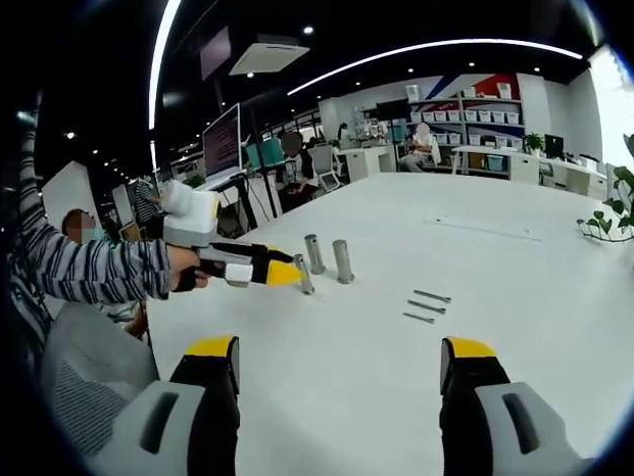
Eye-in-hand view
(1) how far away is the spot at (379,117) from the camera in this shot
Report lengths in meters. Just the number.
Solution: 3.481
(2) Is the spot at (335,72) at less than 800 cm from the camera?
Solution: Yes
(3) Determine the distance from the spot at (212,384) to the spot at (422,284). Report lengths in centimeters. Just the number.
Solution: 27.5
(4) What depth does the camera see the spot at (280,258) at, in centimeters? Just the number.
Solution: 30.0
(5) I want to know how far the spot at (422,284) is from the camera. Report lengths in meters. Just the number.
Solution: 0.271
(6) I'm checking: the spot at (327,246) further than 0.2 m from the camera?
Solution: Yes
